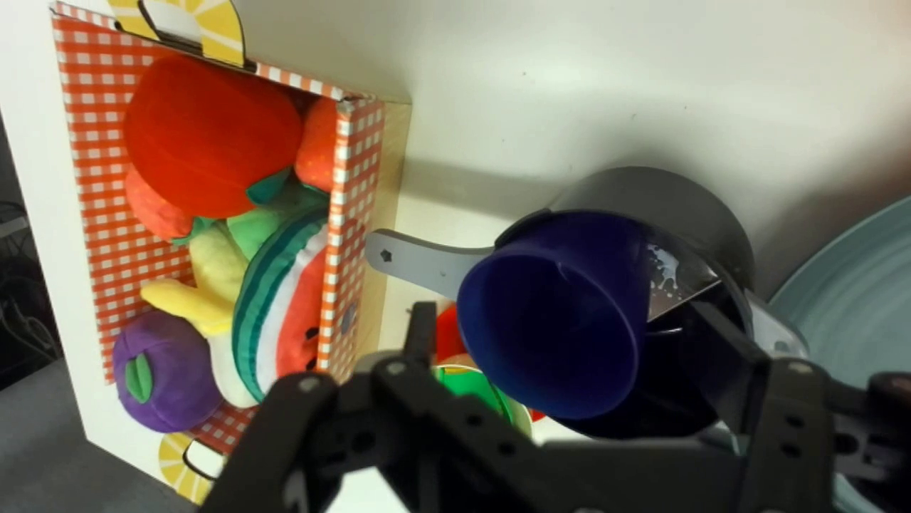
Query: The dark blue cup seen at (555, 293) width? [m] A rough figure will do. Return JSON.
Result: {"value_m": 0.08}
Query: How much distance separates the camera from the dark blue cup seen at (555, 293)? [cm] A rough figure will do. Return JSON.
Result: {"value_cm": 27}
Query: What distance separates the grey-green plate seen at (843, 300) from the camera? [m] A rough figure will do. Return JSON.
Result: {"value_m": 0.25}
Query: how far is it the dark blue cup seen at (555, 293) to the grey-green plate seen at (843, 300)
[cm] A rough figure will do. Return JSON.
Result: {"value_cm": 13}
